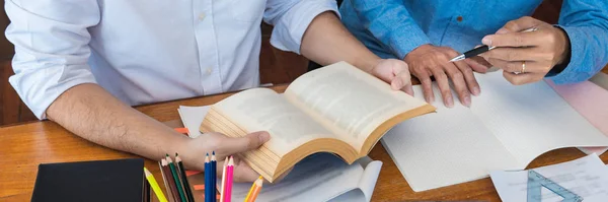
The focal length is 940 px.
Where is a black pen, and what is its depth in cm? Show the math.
Location: (481, 49)
Opposite edges: (450, 61), (537, 28)
Apparent size = sqrt((537 - 450)^2 + (61 - 28)^2) = 93 px
Actual size: about 12.0 cm
Distance = focal length * actual size / apparent size = 940 * 12.0 / 93 = 121.3 cm
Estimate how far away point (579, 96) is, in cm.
123.4
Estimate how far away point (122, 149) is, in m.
1.073
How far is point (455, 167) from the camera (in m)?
1.091
